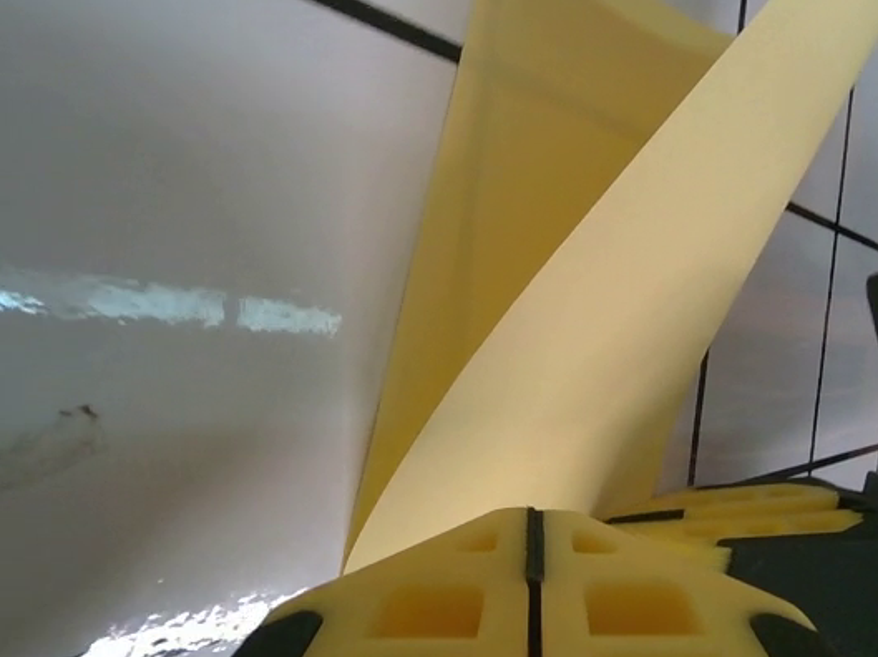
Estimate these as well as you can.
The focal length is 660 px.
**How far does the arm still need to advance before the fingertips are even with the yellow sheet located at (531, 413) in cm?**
5.0 cm

